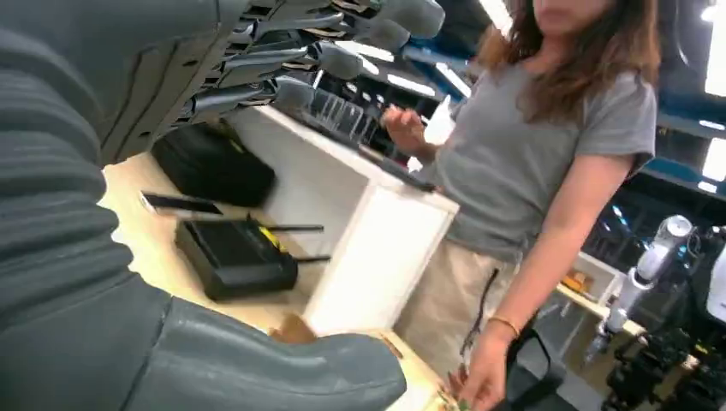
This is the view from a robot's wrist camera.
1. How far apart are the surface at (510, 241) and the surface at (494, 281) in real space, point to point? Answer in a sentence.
It comes to 65 millimeters.
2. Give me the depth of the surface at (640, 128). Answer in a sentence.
It's about 467 millimeters away.
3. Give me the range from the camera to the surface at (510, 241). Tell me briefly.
About 548 millimeters.
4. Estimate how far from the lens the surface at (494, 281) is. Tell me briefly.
550 millimeters.
